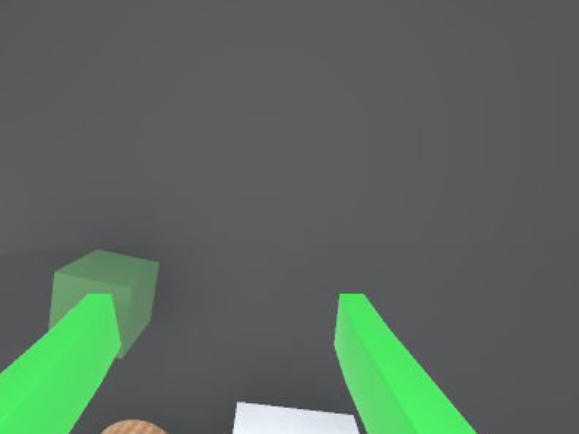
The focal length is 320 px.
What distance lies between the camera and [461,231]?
5.51 inches

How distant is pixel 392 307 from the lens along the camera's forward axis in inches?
5.70

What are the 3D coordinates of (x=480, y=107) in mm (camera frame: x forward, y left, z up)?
(131, -73, 43)

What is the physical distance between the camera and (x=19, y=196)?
12.6cm

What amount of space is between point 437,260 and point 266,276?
0.072 metres

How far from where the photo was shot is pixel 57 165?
4.92 inches

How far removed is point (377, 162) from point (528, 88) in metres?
0.062

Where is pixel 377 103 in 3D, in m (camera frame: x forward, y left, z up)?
(0.128, -0.034, 0.045)

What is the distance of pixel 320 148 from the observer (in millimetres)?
130

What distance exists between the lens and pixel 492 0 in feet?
0.407

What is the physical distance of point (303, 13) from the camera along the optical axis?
0.120 meters

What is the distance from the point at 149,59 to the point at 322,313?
0.418ft

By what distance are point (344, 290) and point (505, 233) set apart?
0.069 m

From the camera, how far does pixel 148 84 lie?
0.121 metres

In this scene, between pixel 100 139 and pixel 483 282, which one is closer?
pixel 100 139

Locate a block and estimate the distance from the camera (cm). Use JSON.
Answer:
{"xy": [113, 278], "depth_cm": 11.1}
